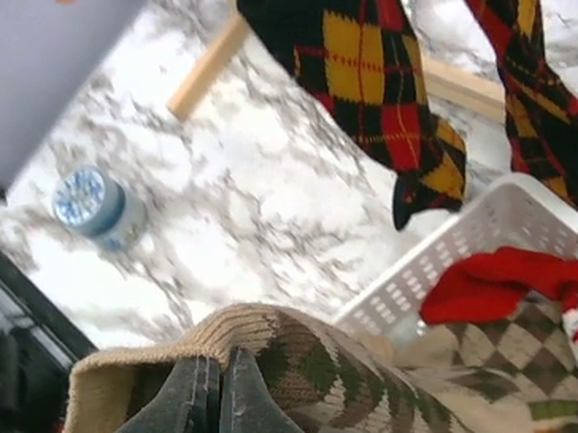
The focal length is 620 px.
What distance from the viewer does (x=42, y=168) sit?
72.7 centimetres

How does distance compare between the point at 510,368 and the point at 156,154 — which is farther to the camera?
the point at 156,154

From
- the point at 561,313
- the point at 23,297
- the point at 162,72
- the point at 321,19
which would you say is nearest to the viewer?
the point at 321,19

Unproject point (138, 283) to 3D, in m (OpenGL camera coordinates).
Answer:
(-0.151, -0.067, -0.614)

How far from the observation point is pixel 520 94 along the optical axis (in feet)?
1.133

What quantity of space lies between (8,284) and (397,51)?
0.552 m

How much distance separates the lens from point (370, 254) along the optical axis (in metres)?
0.539

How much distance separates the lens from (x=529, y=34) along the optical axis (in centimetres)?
26.0

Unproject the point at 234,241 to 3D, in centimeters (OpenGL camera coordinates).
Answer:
(-5.3, -2.5, -59.3)

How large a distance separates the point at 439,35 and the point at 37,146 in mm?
498

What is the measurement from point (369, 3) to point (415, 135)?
0.294 ft

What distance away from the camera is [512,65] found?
277 mm

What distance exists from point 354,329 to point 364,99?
0.228m

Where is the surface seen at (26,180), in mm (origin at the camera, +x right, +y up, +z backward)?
(-313, 44, -730)

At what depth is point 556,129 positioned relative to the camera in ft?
1.076

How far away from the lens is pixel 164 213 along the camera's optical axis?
2.086 ft

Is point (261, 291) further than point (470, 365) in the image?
Yes

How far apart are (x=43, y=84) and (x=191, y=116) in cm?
22.2

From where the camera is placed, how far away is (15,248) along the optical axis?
69.5 cm

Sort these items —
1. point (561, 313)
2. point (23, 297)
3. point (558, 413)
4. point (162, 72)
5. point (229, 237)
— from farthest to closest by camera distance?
point (162, 72)
point (23, 297)
point (229, 237)
point (561, 313)
point (558, 413)

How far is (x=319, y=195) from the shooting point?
58.0cm

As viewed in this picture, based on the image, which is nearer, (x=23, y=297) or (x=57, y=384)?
(x=57, y=384)

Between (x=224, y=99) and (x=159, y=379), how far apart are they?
0.540 m
